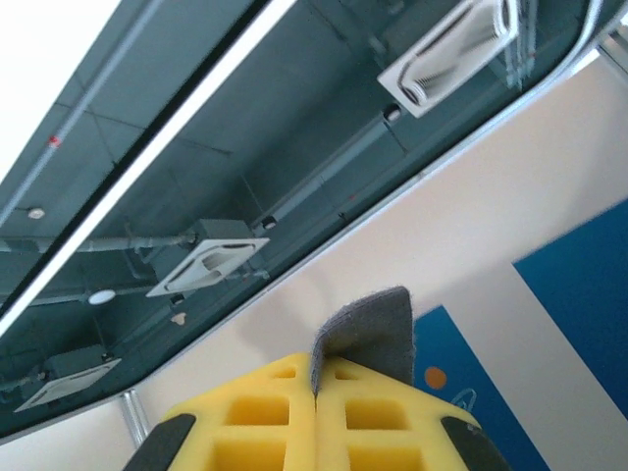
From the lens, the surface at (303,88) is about 329 cm away.
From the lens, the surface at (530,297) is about 57 cm away.
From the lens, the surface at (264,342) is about 80 cm away.
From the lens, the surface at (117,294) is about 368 cm away.
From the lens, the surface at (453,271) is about 62 cm away.
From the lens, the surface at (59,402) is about 515 cm away.
